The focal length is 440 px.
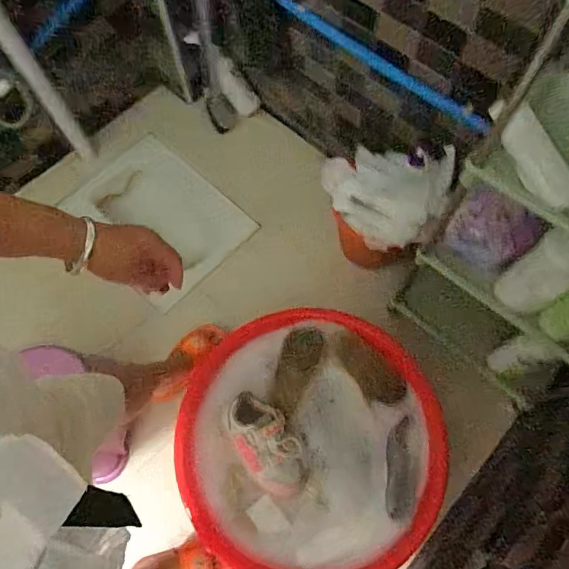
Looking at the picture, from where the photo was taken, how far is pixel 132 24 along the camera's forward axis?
1.27 metres

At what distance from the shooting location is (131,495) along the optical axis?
1126 mm

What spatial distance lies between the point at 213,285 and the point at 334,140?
572mm

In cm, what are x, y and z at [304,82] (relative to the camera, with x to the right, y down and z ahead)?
(5.6, -57.0, 125.1)

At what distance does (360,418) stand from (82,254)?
29.78 inches

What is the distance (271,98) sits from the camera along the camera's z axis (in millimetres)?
1348

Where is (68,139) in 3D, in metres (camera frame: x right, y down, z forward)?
(-0.684, -0.460, 1.405)

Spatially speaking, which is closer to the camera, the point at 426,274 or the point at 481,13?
the point at 481,13

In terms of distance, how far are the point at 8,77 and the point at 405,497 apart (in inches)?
54.26

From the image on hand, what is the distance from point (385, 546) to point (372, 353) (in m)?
0.38

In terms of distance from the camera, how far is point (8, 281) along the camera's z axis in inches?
50.38

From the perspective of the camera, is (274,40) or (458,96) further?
(274,40)

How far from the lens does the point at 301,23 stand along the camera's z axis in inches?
43.44

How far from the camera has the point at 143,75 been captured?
1.39 m

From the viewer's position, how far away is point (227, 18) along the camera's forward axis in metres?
1.22

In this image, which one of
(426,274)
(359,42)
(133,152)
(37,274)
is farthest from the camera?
(133,152)

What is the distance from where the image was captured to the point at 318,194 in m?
1.34

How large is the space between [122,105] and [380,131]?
0.84 meters

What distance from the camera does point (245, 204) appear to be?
1.42m

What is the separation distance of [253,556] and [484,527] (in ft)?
1.50

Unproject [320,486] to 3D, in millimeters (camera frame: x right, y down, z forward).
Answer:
(78, 436, 958)

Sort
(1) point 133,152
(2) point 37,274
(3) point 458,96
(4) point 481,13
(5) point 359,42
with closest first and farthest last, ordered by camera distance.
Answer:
(4) point 481,13 → (3) point 458,96 → (5) point 359,42 → (2) point 37,274 → (1) point 133,152

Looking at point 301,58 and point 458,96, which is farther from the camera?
point 301,58
